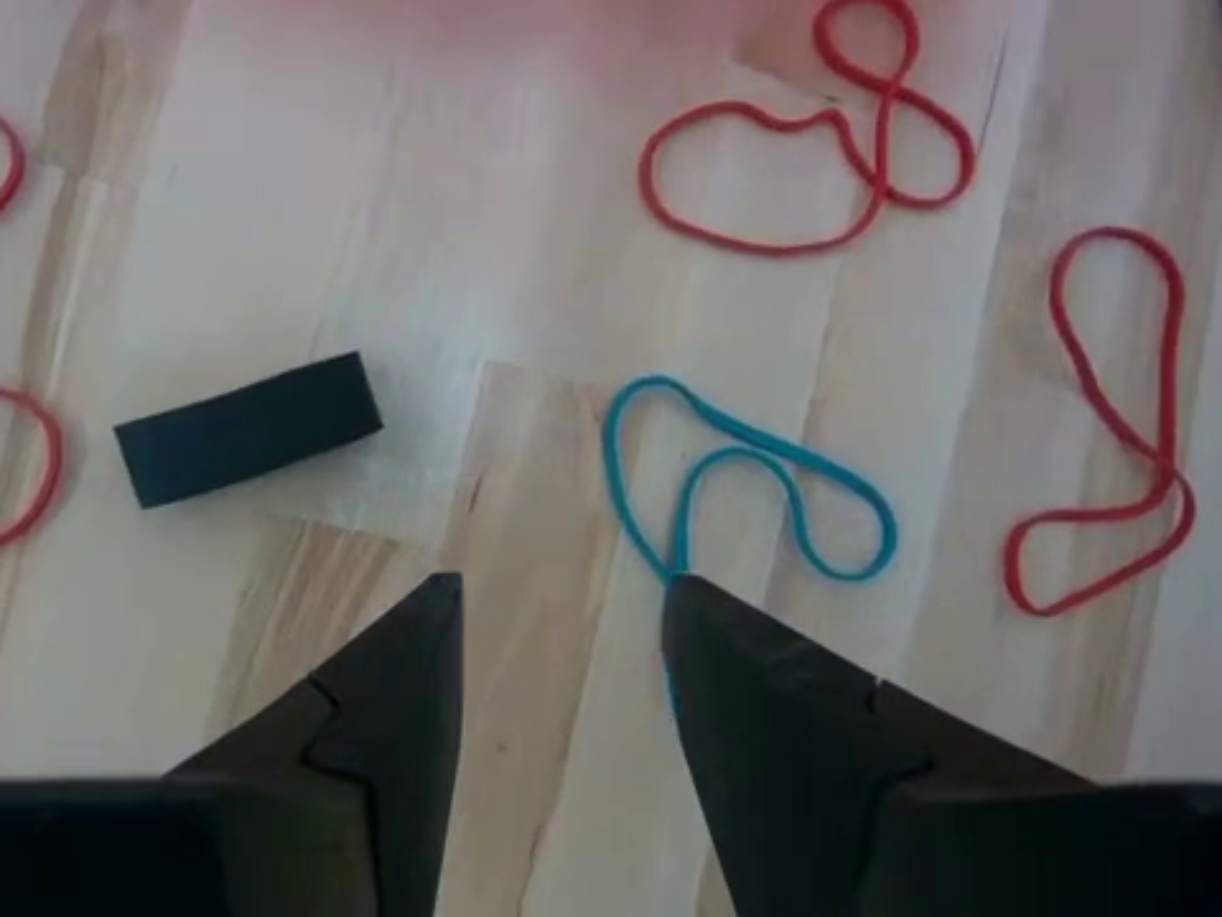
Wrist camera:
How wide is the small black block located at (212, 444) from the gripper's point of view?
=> It's about 1.8 cm across.
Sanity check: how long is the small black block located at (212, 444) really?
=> I'd put the small black block located at (212, 444) at 5.4 cm.
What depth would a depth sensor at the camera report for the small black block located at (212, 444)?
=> About 17.5 cm from the camera.
